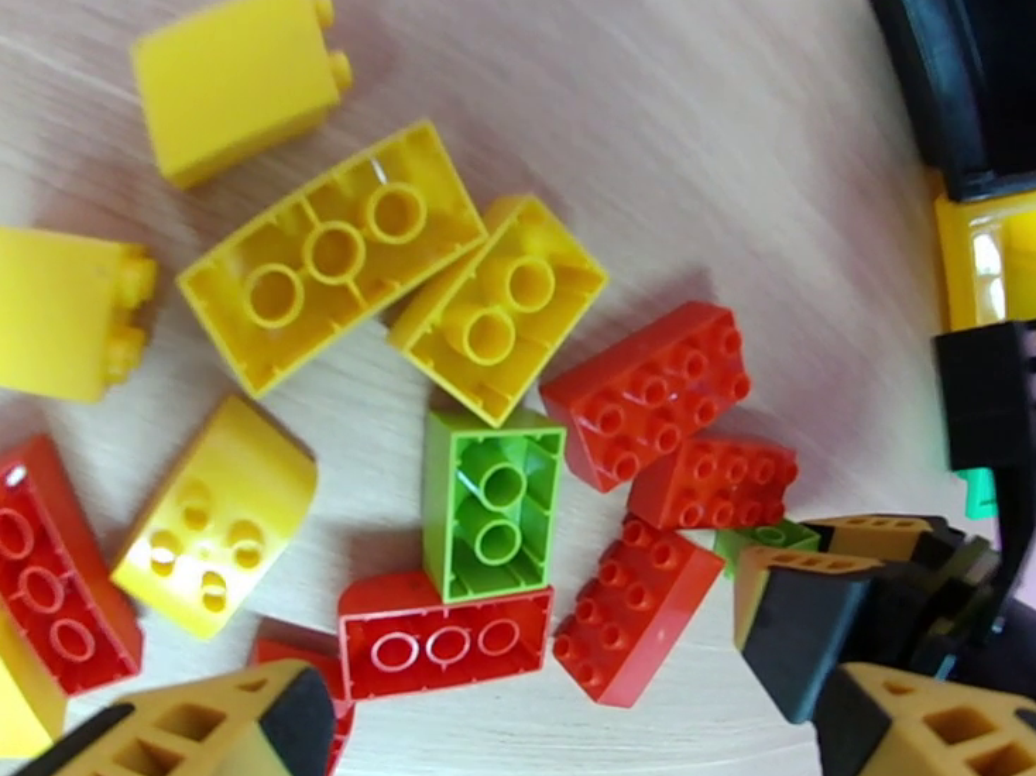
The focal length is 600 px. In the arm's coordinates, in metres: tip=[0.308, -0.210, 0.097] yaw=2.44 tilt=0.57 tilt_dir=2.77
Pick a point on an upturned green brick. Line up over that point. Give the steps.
Upturned green brick: at (494, 502)
Going straight down, the gripper lands at: (429, 528)
Error right in the picture ≈ 0.016 m
Error up in the picture ≈ 0.006 m
Picture right, in the arm's axes = (cos(yaw), sin(yaw)) = (cos(2.44), sin(2.44)) = (-0.764, 0.645)
Picture up, in the arm's axes = (-sin(yaw), cos(yaw)) = (-0.645, -0.764)
Move = error right × picture right + error up × picture up = 0.016 × (-0.764, 0.645) + 0.006 × (-0.645, -0.764) = (-0.016, 0.006) m
Goal = tip + move = (0.308, -0.210) + (-0.016, 0.006) = (0.292, -0.204) m
Distance to move = √((-0.016)² + 0.006²) = 0.017 m
Lined up before moving (within 0.02 m)? 0.017 < 0.02, so yes
